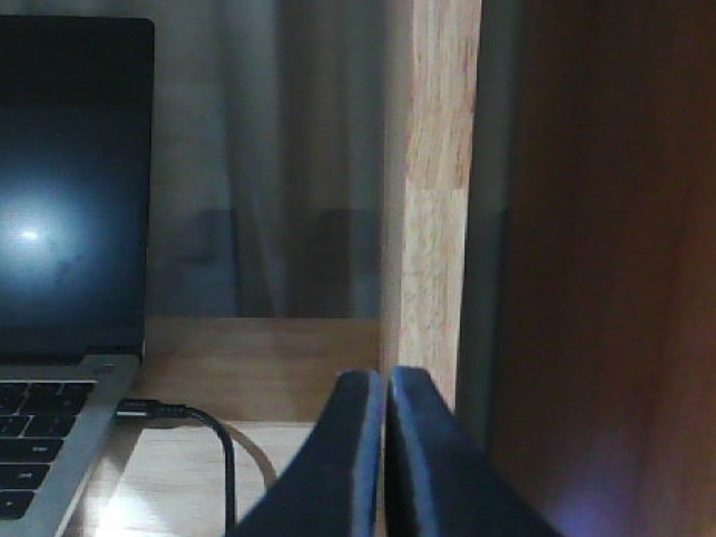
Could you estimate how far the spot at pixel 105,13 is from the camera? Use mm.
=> 554 millimetres
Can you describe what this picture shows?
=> An open laptop with a black cable plugged into its side sits on a wooden surface next to a light wooden post and a dark brown panel, with dark gripper fingers at the bottom of the view.
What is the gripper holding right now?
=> The gripper doesn't appear to be holding anything.
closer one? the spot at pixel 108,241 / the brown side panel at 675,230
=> the brown side panel at 675,230
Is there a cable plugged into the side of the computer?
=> Yes, a black cable is plugged into its side.
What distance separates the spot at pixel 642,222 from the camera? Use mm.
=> 418 millimetres
